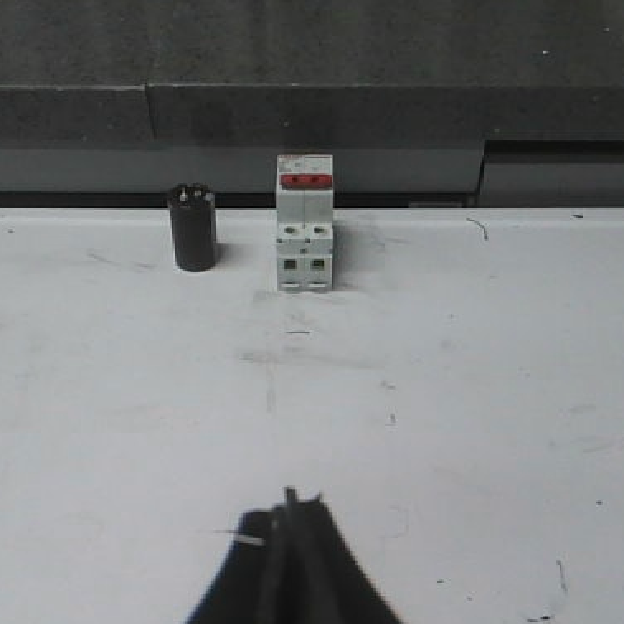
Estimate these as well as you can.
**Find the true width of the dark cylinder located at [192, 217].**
2.7 centimeters

